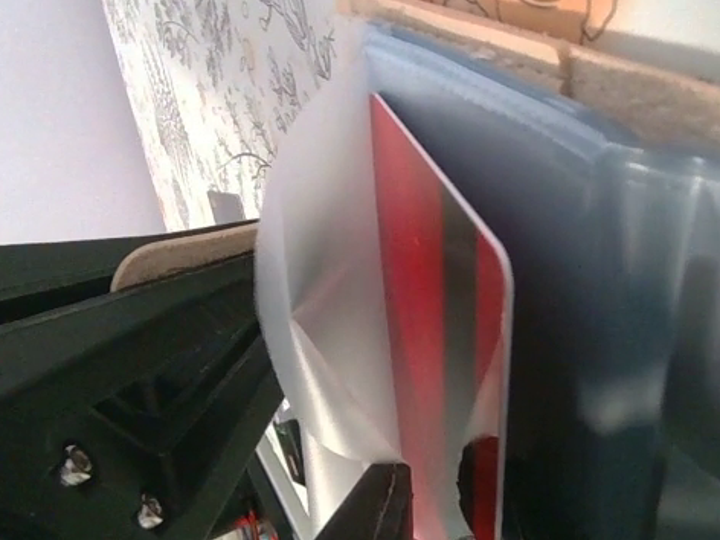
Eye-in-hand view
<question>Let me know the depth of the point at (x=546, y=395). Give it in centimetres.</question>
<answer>8.2</answer>
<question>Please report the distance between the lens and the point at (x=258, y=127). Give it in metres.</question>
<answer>0.204</answer>
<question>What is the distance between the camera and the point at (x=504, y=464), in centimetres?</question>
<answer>8.5</answer>
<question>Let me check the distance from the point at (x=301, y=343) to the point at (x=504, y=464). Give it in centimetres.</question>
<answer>4.0</answer>
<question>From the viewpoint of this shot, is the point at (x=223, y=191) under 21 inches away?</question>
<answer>yes</answer>
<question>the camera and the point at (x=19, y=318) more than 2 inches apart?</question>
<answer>yes</answer>
